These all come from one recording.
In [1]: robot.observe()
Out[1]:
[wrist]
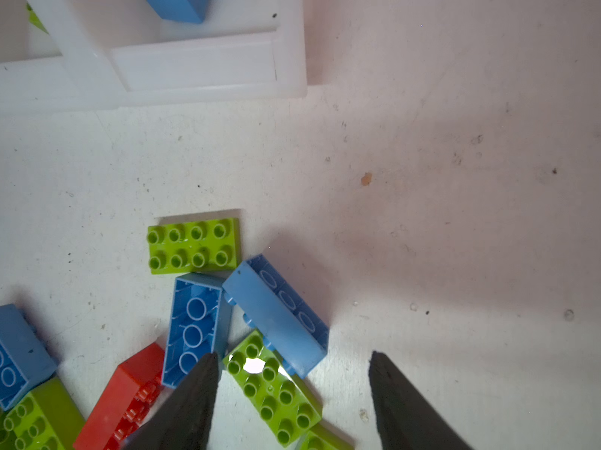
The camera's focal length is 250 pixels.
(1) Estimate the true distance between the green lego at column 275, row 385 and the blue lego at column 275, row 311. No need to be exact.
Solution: 2 inches
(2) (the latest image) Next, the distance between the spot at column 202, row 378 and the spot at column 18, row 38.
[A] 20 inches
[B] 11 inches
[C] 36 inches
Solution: B
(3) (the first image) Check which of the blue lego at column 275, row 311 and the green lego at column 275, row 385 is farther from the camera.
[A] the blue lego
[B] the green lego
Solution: B
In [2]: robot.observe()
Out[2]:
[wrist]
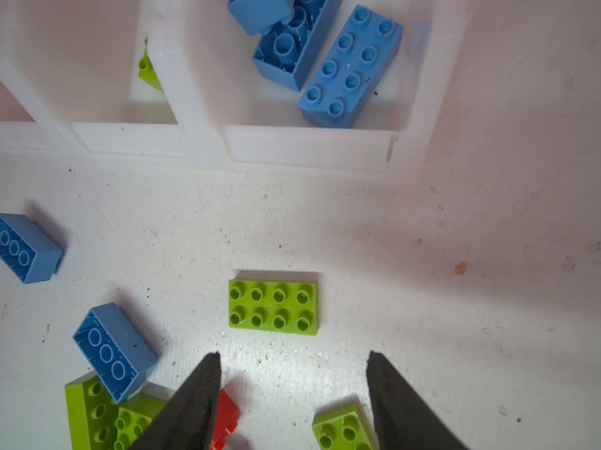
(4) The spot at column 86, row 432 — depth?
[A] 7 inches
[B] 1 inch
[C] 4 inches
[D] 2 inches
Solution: A
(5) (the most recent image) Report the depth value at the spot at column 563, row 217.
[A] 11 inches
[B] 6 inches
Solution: B
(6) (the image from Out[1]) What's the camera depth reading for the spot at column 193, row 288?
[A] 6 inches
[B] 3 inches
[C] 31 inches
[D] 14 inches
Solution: A
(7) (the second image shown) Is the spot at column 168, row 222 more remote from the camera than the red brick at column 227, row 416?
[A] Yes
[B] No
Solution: A
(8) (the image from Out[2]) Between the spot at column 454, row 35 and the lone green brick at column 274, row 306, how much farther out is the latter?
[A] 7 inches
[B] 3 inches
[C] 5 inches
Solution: B
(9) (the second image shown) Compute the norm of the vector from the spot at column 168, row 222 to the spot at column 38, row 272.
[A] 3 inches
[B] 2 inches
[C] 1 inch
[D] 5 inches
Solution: D
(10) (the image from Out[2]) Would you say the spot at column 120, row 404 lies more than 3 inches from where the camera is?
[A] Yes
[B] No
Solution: A
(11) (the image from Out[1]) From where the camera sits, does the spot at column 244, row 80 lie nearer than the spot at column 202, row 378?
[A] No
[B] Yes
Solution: A
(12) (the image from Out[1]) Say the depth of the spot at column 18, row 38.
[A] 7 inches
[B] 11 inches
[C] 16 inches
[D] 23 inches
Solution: A
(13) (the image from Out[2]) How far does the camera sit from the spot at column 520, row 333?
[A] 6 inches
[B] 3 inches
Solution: A
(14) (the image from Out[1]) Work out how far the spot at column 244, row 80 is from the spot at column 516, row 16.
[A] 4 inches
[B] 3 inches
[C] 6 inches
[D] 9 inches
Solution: C
